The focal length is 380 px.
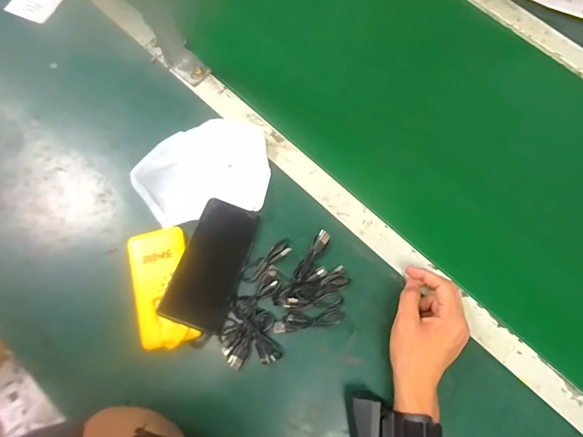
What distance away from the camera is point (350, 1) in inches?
30.26

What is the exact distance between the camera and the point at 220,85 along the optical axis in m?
0.556

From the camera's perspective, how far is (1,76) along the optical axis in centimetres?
53.9

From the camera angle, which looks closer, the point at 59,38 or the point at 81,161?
the point at 81,161

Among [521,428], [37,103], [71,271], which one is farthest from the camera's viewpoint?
[37,103]

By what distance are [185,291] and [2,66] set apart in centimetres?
43.9

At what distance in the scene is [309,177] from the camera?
51.9cm

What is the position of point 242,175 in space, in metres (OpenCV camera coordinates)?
(-0.065, -0.058, 0.507)

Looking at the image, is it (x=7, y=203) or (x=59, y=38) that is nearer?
(x=7, y=203)

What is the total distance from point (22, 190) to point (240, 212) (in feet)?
0.939

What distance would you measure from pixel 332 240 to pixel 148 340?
25.1cm

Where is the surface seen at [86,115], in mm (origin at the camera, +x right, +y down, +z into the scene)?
(-286, -144, 526)

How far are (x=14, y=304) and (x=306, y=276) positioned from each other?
35.2cm

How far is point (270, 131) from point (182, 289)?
24.5 cm

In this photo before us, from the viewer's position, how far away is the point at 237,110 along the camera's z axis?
0.541 meters

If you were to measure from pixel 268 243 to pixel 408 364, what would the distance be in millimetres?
217

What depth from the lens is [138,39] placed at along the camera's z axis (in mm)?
562

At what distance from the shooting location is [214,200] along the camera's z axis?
49.1 cm

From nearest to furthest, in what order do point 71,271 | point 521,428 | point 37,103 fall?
point 521,428, point 71,271, point 37,103

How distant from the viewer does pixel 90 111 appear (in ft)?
1.734

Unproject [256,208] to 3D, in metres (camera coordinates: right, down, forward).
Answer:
(-0.047, -0.013, 0.502)

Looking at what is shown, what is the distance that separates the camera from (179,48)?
54.8 cm

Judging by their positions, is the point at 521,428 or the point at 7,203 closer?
the point at 521,428
